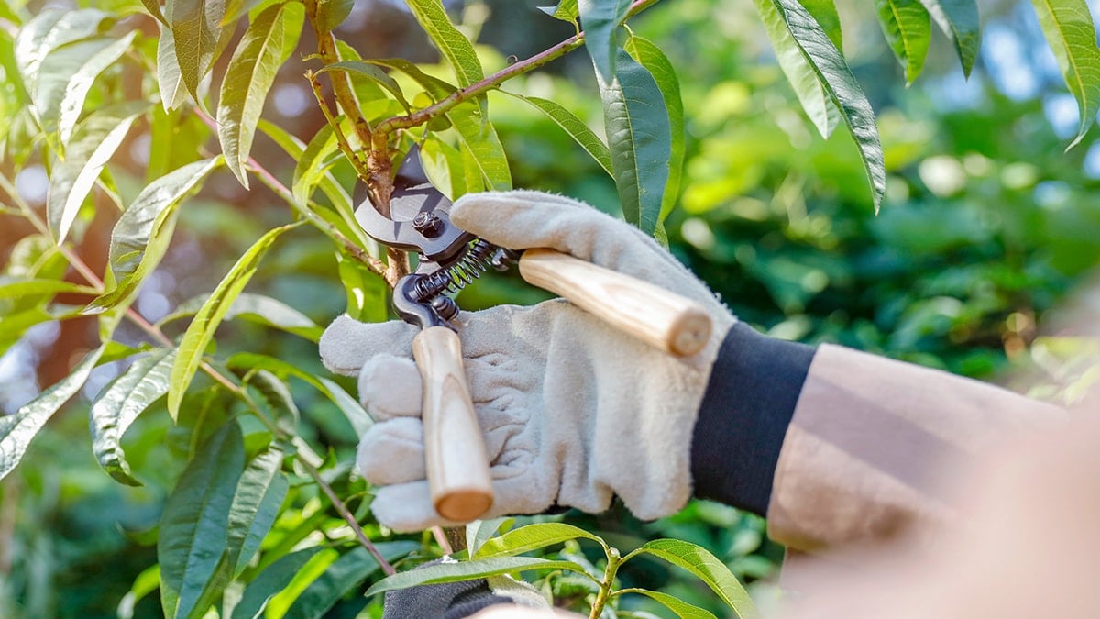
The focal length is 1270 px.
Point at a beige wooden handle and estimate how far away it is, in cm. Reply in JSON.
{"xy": [621, 300], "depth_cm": 58.0}
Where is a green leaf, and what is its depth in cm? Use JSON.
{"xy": [467, 571], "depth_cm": 68.6}
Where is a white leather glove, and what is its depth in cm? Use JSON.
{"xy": [541, 379], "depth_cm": 68.8}
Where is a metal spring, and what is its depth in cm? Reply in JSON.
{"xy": [456, 272], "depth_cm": 69.4}
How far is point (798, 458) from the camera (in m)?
0.584
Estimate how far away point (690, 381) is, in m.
0.608
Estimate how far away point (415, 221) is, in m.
0.704
